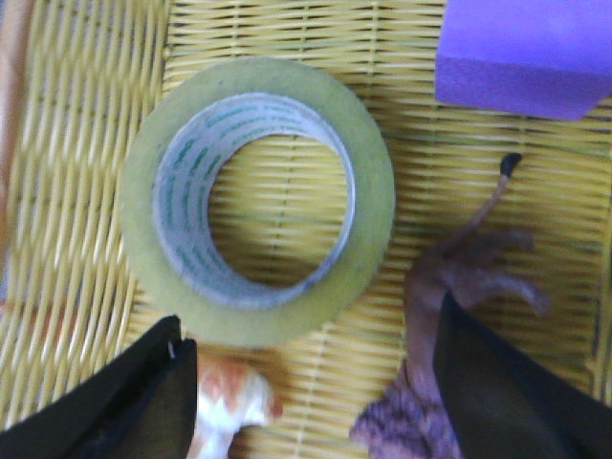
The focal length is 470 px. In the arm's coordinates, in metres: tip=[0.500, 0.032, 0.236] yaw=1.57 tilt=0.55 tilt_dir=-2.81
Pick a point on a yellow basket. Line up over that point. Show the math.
Yellow basket: pixel (105, 57)
Going straight down, the gripper lands at: (358, 322)
Offset right in the picture ≈ -0.115 m
Offset up in the picture ≈ 0.128 m
Picture right, in the arm's axes = (cos(yaw), sin(yaw)) = (cos(1.57), sin(1.57)) = (0.001, 1.000)
Picture up, in the arm's axes = (-sin(yaw), cos(yaw)) = (-1.000, 0.001)
Move = offset right × picture right + offset up × picture up = -0.115 × (0.001, 1.000) + 0.128 × (-1.000, 0.001) = (-0.128, -0.115) m
Goal = tip + move = (0.500, 0.032) + (-0.128, -0.115) = (0.372, -0.083) m
Length of the move = √((-0.128)² + (-0.115)²) = 0.172 m
Lined up to begin with (within 0.02 m)? 0.172 ≥ 0.02, so no
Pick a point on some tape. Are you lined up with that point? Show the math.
Tape: pixel (247, 99)
Going straight down, the gripper lands at: (358, 322)
Offset right in the picture ≈ -0.036 m
Offset up in the picture ≈ 0.091 m
Picture right, in the arm's axes = (cos(yaw), sin(yaw)) = (cos(1.57), sin(1.57)) = (0.001, 1.000)
Picture up, in the arm's axes = (-sin(yaw), cos(yaw)) = (-1.000, 0.001)
Move = offset right × picture right + offset up × picture up = -0.036 × (0.001, 1.000) + 0.091 × (-1.000, 0.001) = (-0.091, -0.036) m
Goal = tip + move = (0.500, 0.032) + (-0.091, -0.036) = (0.409, -0.004) m
Length of the move = √((-0.091)² + (-0.036)²) = 0.098 m
Lined up (within 0.02 m)? 0.098 ≥ 0.02, so no
